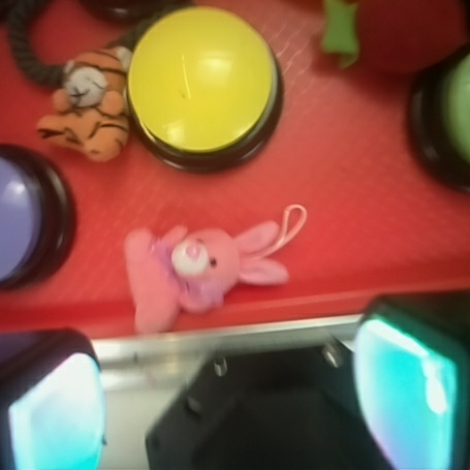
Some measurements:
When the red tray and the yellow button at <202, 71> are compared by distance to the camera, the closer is the yellow button.
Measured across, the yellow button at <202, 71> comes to 71 mm.
